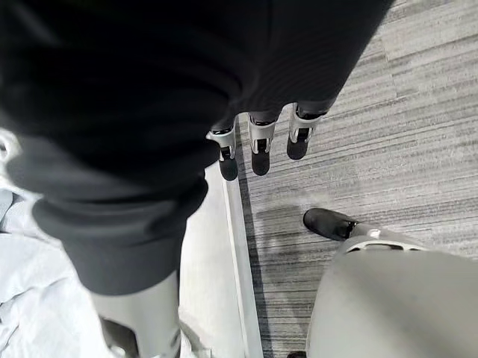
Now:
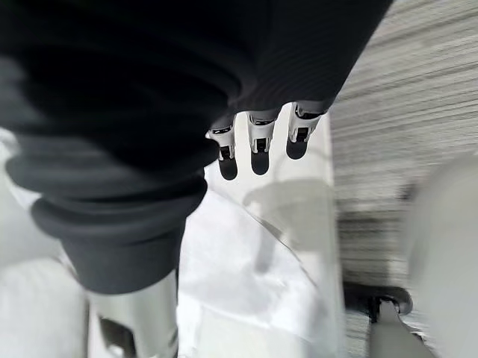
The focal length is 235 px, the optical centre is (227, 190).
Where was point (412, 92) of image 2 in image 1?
hidden
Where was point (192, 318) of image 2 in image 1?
out of view
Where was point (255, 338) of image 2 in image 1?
out of view
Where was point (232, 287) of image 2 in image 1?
hidden
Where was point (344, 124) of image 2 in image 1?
hidden
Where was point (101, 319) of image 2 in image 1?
on the gripper
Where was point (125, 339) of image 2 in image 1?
on the gripper
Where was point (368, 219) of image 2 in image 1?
[290, 233]
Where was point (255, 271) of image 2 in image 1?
hidden
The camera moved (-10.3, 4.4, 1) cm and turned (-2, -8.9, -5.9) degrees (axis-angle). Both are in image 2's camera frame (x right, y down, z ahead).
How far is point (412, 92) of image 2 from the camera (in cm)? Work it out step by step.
Same point in image 1: hidden, so can't triangulate
Depth ≈ 57.7 cm
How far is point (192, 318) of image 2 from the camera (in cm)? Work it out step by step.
Same point in image 1: out of view, so can't triangulate
Depth ≈ 32.9 cm
